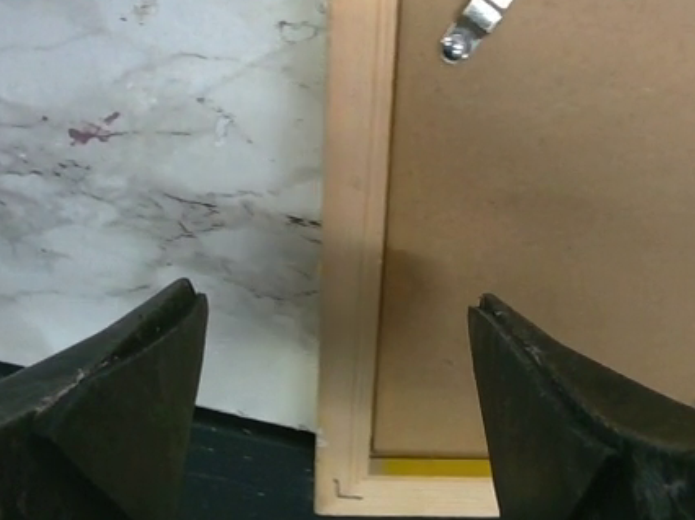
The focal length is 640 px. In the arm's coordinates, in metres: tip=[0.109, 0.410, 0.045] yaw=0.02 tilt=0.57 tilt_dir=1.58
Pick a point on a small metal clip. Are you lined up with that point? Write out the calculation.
Small metal clip: at (488, 7)
Spot straight below the gripper: (337, 291)
Offset right in the picture ≈ 0.036 m
Offset up in the picture ≈ 0.067 m
Picture right, in the arm's axes = (cos(yaw), sin(yaw)) = (cos(0.02), sin(0.02)) = (1.000, 0.020)
Picture up, in the arm's axes = (-sin(yaw), cos(yaw)) = (-0.020, 1.000)
Move = offset right × picture right + offset up × picture up = 0.036 × (1.000, 0.020) + 0.067 × (-0.020, 1.000) = (0.035, 0.068) m
Target = tip + move = (0.109, 0.410) + (0.035, 0.068) = (0.144, 0.478) m
Length of the move = √(0.035² + 0.068²) = 0.076 m
Lined up (within 0.02 m)? 0.076 ≥ 0.02, so no
